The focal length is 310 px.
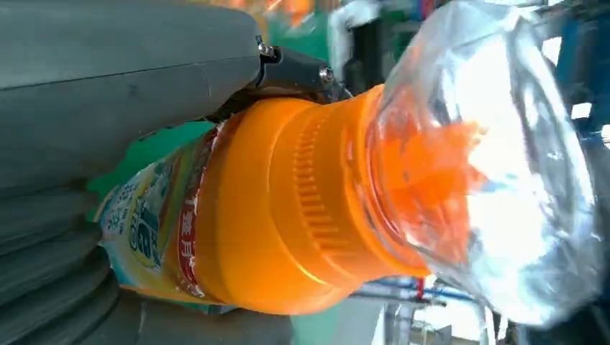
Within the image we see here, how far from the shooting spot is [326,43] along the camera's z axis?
0.750 m
